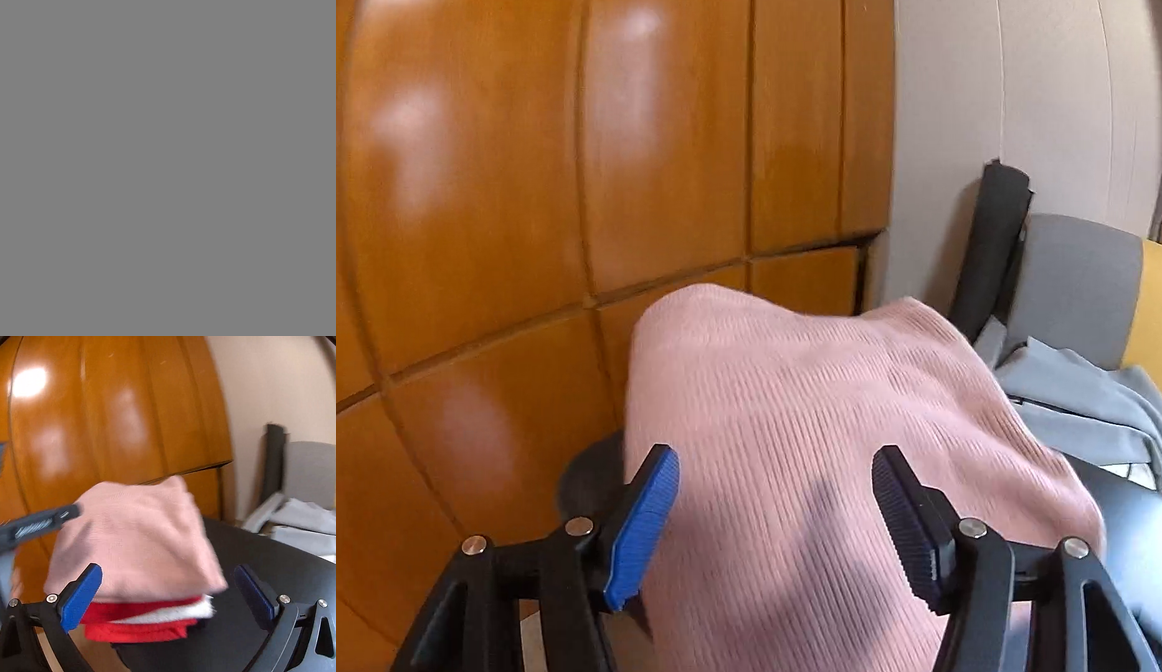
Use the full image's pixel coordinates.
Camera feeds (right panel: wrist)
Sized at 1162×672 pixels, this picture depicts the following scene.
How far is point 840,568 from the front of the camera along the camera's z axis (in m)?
0.103

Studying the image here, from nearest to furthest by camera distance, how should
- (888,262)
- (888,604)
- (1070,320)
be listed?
1. (888,604)
2. (1070,320)
3. (888,262)

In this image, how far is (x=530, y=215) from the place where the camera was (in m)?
0.476

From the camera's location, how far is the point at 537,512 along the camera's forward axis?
22.91 inches

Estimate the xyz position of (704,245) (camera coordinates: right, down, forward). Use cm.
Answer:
(-8.8, -17.7, 72.6)

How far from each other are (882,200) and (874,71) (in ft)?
1.385

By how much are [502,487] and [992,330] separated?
1200 millimetres

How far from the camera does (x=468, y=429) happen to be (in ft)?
1.522

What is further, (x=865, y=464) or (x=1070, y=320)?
(x=1070, y=320)

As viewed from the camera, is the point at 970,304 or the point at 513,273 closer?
the point at 513,273

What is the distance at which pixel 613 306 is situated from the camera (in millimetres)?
616

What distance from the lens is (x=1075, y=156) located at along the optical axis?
2.545 feet

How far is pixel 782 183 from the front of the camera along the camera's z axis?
2.675 feet

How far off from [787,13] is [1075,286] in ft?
3.392

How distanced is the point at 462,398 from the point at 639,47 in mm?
620

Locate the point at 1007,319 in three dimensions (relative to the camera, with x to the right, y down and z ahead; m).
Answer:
(0.759, -0.054, 0.937)

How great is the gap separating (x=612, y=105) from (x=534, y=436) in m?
0.554

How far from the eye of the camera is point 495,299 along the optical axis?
1.539 ft

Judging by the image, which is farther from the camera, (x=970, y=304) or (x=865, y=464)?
(x=970, y=304)

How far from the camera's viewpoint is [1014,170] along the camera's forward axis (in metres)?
0.919

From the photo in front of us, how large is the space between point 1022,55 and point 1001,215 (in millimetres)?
612

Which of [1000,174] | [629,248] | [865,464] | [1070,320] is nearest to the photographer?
[865,464]

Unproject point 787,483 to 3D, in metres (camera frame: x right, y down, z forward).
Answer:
(0.014, 0.053, 0.129)
